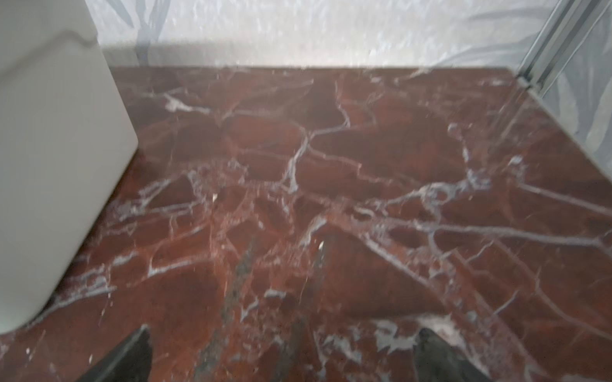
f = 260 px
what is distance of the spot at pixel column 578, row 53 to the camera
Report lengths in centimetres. It's 37.3 cm away.
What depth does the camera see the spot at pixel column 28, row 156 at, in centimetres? Roughly 14.5 cm.
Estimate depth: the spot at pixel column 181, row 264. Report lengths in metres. Somewhere near 0.185 m.
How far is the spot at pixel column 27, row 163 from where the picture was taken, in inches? The camera is 5.7 in from the spot at pixel column 27, row 163.
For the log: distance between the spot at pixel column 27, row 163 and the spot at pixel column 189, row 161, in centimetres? Close to 12.2 cm.
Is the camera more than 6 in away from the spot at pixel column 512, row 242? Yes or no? Yes.
